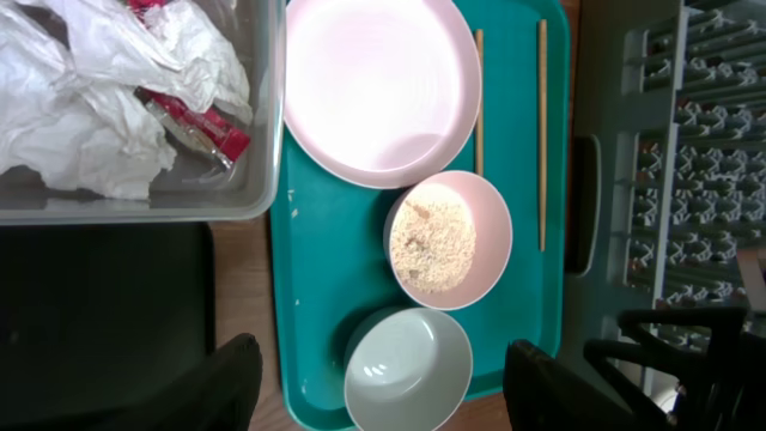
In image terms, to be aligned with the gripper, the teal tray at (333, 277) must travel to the right.
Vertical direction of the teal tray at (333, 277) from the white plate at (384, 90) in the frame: down
